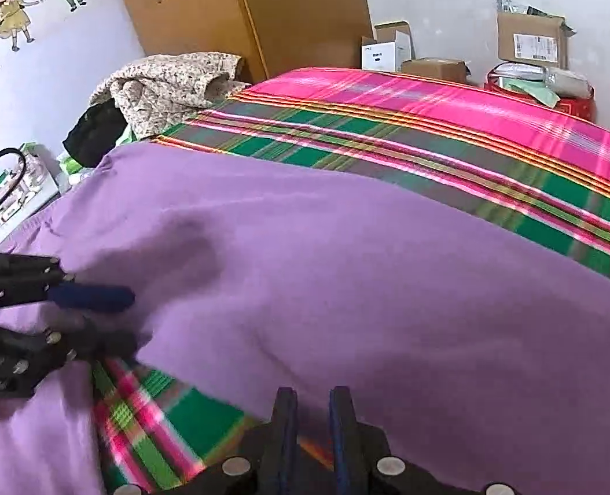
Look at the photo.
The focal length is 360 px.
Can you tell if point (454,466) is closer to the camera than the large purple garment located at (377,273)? Yes
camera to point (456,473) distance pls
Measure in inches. 4.1in
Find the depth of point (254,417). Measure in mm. 145mm
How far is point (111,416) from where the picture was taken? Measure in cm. 16.0cm
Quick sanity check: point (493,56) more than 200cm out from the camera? No
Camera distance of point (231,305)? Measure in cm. 18.7cm
